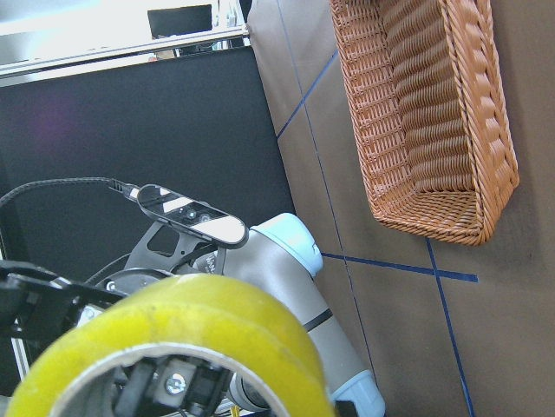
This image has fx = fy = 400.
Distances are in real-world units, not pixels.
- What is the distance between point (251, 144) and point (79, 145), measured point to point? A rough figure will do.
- 0.56 m
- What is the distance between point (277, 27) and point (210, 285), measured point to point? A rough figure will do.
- 1.05 m
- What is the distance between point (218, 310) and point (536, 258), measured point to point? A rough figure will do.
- 0.39 m
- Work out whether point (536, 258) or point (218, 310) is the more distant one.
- Point (536, 258)
